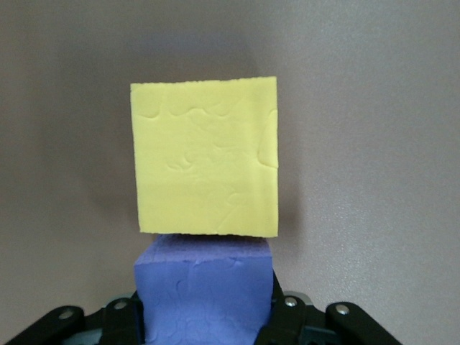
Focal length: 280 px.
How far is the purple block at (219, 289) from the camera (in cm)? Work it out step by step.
Real size: about 5.5 cm
Edges: (137, 289), (272, 289)
Apparent size = 272 - 137 = 135 px
Depth = focal length * real size / apparent size = 280 * 5.5 / 135 = 11.4 cm
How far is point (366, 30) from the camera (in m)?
0.15
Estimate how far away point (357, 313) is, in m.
0.10
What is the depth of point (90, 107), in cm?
17.9
